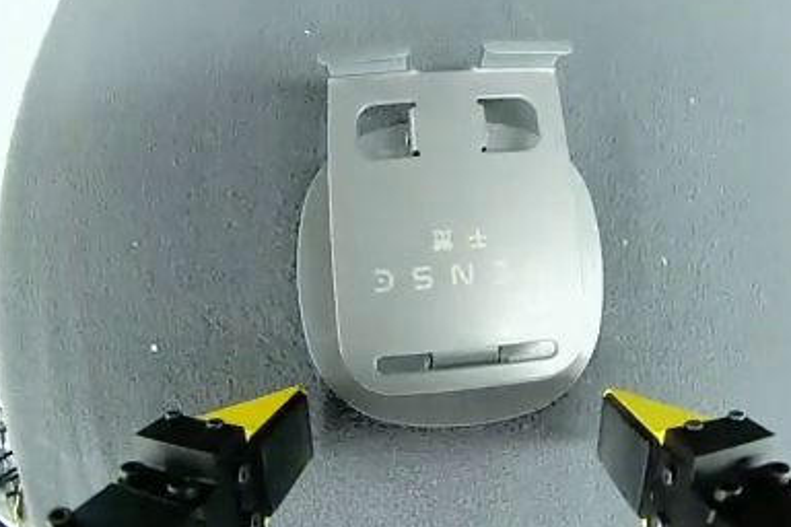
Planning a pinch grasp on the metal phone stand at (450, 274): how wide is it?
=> 0.083 m
